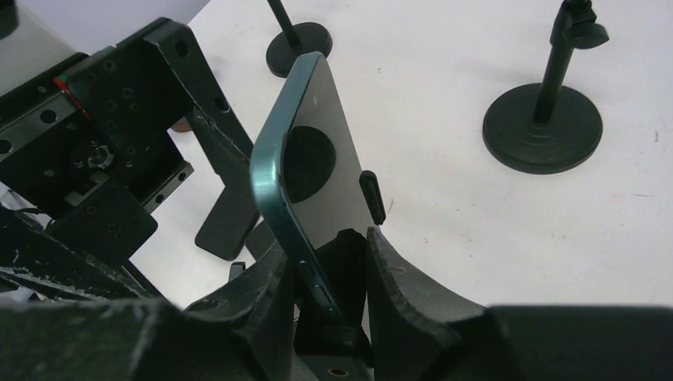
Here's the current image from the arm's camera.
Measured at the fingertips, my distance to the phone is 55mm.
